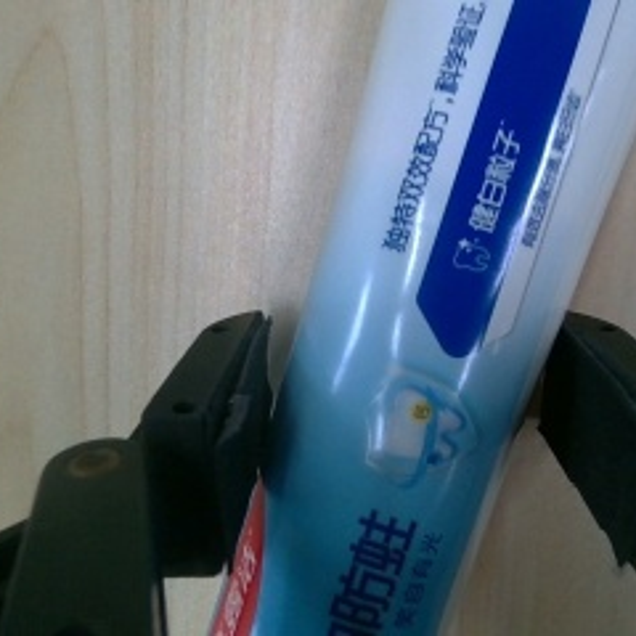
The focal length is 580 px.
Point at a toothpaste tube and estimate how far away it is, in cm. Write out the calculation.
Pixel: (510, 83)
Edge pixels: (314, 278), (548, 344)
Size in pixels = sqrt((548 - 314)**2 + (344 - 278)**2) = 243 px
Physical size ~ 3.3 cm
Distance = focal length * physical size / size in pixels = 580 * 3.3 / 243 = 7.9 cm
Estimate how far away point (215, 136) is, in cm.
11.4
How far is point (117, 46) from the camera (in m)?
0.11
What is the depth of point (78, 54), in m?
0.12
